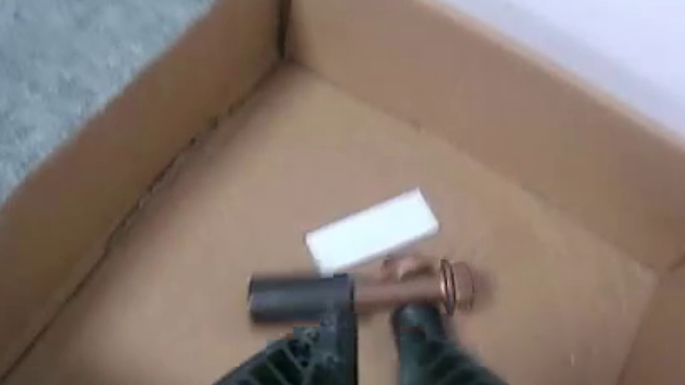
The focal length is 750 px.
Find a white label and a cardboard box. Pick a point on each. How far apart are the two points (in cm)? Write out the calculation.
White label: at (370, 231), depth ≈ 28.5 cm
Cardboard box: at (101, 225), depth ≈ 25.1 cm
Difference in the image plane ≈ 8.7 cm
Depth difference = 28.5 − 25.1 = 3.4 cm
Distance = √(difference in the image plane² + depth difference²) = √(8.7² + 3.4²) = 9.3 cm
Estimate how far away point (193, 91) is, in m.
0.260
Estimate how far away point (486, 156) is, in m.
0.305
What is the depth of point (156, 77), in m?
0.234
